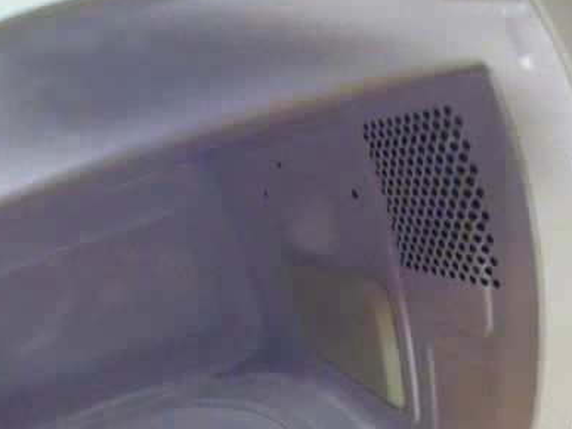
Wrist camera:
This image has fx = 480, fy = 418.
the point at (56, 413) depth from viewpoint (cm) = 26.9
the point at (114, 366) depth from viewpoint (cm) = 29.2
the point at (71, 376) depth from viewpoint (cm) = 28.0
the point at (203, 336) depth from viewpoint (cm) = 31.5
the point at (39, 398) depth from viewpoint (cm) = 26.9
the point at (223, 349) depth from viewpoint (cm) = 31.9
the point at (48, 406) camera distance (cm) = 26.9
